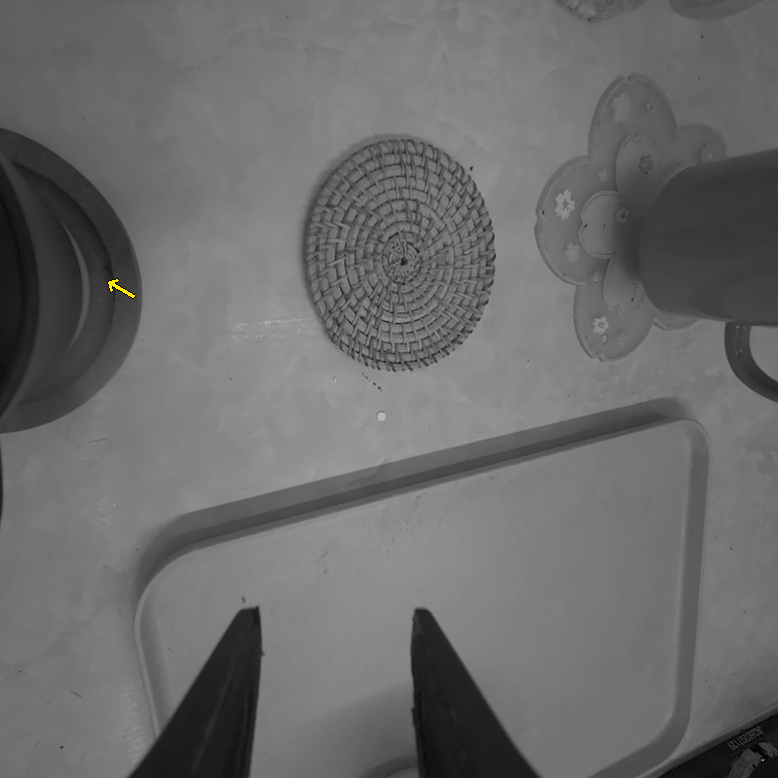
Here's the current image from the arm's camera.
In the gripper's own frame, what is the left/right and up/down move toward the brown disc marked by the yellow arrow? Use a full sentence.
Pointing the fingers straight at the brown disc marked by the yellow arrow calls for a shift of 0.091 meters left and 0.040 meters up.
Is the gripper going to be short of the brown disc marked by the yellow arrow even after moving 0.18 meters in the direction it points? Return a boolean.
false
